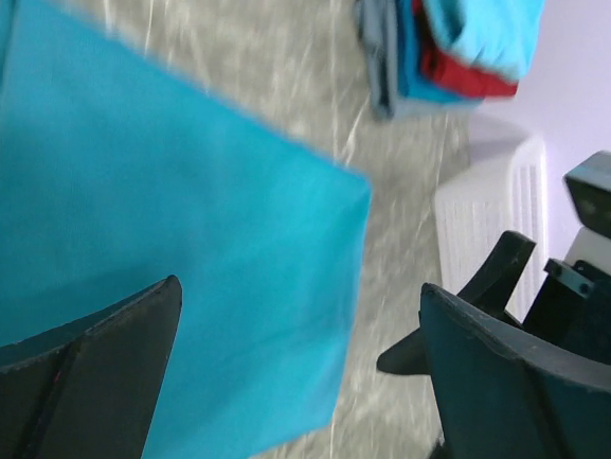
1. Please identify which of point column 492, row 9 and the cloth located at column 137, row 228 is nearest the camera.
It's the cloth located at column 137, row 228.
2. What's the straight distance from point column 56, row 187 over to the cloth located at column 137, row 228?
roughly 3.9 centimeters
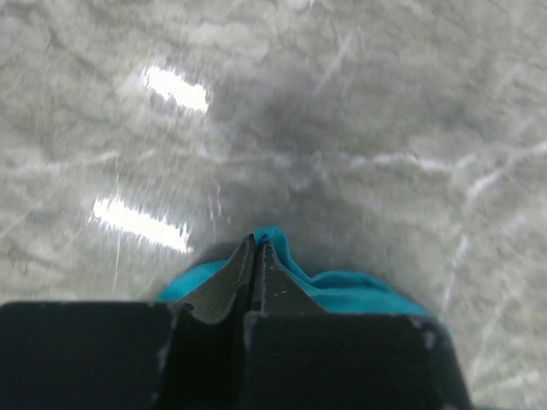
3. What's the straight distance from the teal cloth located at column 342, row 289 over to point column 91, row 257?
roughly 12.1 centimeters
